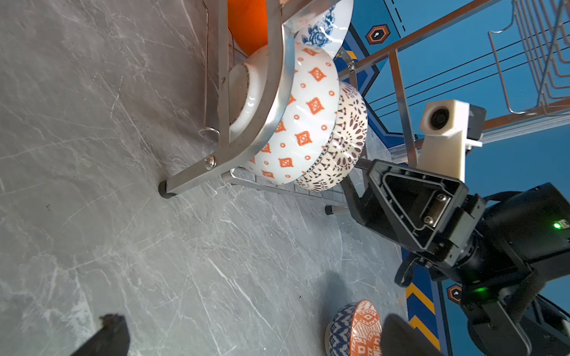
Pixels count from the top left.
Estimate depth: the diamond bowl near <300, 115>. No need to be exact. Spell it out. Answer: One hundred eighty-five millimetres
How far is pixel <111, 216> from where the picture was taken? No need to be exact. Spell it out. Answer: One hundred ninety-three millimetres
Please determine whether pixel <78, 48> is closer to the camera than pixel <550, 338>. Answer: Yes
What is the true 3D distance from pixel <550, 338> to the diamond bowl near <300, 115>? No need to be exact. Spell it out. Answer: Two hundred ninety-four millimetres
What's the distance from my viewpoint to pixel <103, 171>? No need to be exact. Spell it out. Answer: One hundred ninety-four millimetres
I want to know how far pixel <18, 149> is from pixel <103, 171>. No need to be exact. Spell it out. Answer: Fifty-two millimetres
